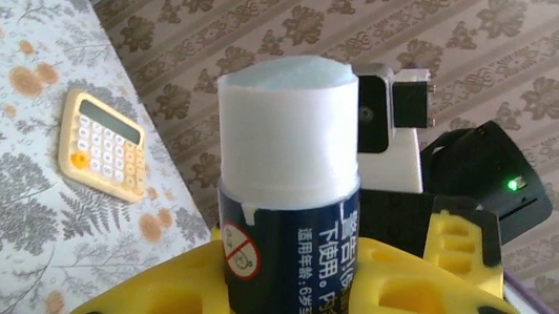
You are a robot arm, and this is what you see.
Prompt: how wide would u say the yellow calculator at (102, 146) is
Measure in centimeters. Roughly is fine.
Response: The estimated width of the yellow calculator at (102, 146) is 12 cm.

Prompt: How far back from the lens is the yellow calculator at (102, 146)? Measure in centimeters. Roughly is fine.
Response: From where the picture was taken, the yellow calculator at (102, 146) is about 51 cm away.

